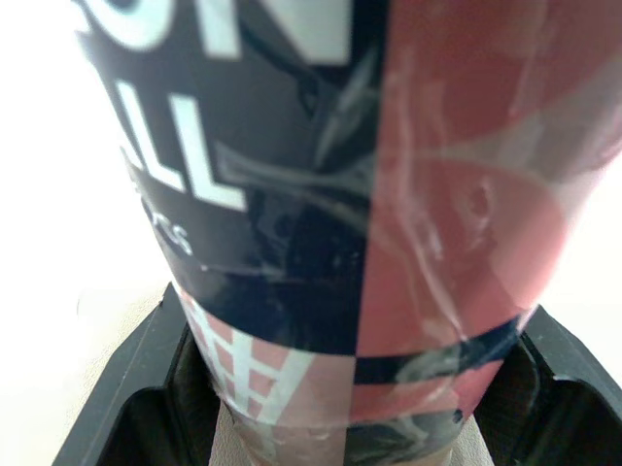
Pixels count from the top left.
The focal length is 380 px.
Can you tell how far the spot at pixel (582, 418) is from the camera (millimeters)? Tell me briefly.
I'd say 57 mm.
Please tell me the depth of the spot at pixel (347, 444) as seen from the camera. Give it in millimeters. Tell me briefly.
Somewhere near 61 mm.
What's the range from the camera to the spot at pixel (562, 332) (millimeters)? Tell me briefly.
Maybe 64 mm.
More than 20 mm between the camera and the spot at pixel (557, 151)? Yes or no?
Yes.
